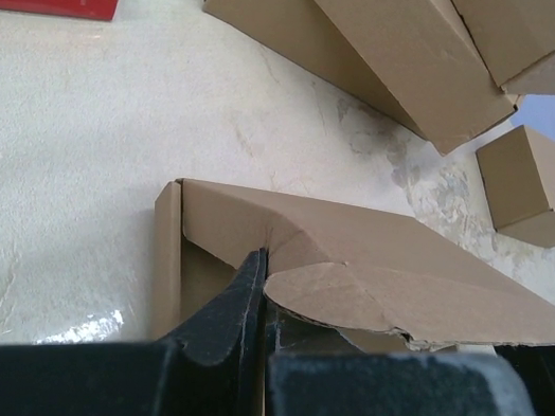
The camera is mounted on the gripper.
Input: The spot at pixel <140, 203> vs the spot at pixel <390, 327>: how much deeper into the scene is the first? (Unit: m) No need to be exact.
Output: 0.16 m
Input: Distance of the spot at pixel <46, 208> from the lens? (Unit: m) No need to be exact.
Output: 0.21 m
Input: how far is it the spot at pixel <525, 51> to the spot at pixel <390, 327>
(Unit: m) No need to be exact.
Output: 0.24 m
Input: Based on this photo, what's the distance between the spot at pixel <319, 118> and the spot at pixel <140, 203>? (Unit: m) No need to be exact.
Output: 0.18 m
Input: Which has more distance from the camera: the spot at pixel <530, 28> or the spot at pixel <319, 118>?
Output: the spot at pixel <319, 118>
